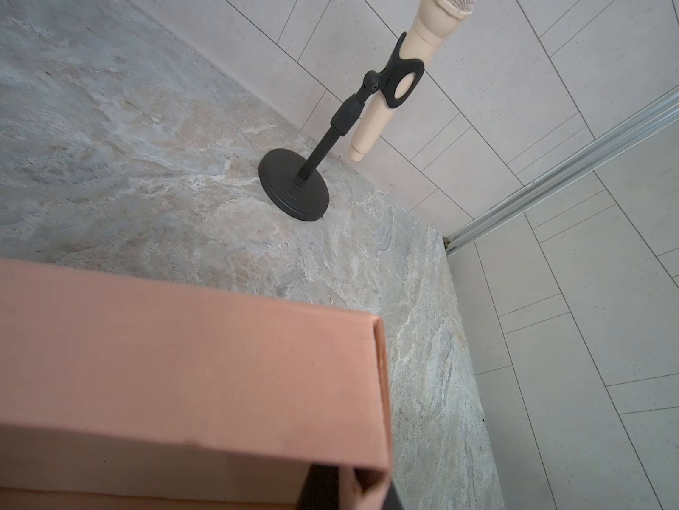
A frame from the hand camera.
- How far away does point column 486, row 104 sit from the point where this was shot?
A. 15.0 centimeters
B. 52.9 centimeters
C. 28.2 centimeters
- B
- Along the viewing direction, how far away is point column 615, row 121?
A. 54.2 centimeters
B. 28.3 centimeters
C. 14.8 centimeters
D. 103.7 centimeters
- A
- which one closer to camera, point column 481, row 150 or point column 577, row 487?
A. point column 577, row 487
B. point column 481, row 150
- A
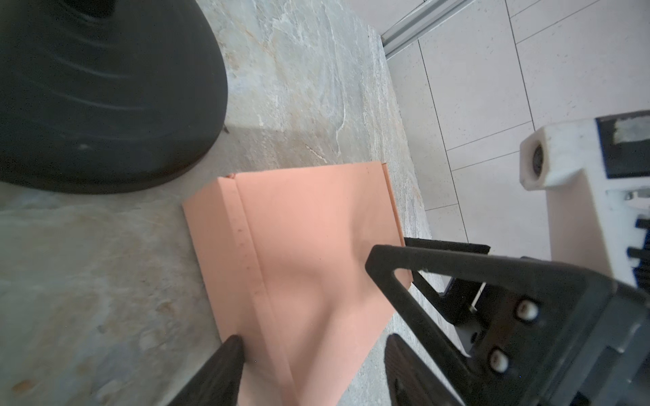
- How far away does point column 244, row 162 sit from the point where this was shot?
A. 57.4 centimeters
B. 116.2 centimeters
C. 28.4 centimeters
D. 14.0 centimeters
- D
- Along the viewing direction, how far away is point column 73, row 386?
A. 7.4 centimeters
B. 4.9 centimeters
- A
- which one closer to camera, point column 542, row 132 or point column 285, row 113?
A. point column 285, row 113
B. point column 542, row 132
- B
